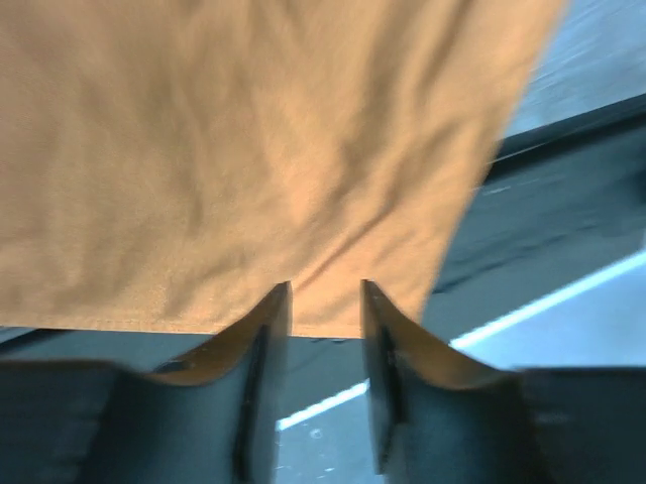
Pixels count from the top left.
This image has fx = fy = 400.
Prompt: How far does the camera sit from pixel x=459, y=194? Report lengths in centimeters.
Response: Looks like 21.6 cm.

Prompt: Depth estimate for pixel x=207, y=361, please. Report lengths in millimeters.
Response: It's 78 mm away.

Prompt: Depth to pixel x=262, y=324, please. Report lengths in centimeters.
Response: Roughly 10.3 cm.

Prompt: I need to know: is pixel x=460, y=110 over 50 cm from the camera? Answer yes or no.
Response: No.

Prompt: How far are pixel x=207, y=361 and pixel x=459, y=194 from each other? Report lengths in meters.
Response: About 0.176 m apart.

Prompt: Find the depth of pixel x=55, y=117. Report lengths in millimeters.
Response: Roughly 131 mm.

